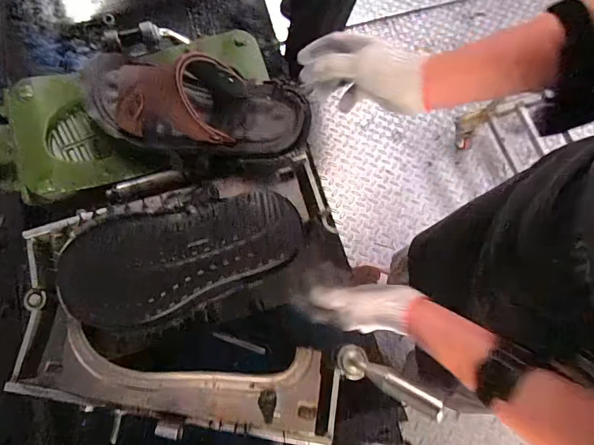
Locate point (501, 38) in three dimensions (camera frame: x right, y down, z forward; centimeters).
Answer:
(18.5, -16.9, 38.3)

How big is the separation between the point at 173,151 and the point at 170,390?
0.28 metres

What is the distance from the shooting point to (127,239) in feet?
1.42

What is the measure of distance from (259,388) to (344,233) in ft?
2.93

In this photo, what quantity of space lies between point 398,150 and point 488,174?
0.31m

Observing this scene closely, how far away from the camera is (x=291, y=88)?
48.4cm

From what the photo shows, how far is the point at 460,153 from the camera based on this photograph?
1.40 metres

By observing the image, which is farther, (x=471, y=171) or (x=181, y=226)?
(x=471, y=171)

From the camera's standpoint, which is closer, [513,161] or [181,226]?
[181,226]

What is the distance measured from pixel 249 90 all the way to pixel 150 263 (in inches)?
9.44

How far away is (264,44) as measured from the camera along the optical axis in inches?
28.80

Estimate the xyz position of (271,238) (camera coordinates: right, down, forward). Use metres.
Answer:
(-0.030, 0.018, 0.442)

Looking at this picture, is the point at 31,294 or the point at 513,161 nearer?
the point at 31,294

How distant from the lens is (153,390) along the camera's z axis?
416 mm

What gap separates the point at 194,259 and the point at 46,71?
52.3 cm

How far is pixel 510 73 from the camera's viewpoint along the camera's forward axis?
0.38 m

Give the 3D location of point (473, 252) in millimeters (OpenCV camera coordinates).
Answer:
(259, 45, 610)

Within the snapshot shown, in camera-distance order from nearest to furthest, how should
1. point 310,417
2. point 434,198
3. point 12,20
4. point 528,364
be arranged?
point 528,364, point 310,417, point 12,20, point 434,198

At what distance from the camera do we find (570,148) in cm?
53.5

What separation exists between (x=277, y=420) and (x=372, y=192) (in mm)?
1004

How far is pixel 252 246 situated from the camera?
43.4 cm

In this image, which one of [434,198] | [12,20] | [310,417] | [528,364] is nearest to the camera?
[528,364]

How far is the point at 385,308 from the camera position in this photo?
455 millimetres
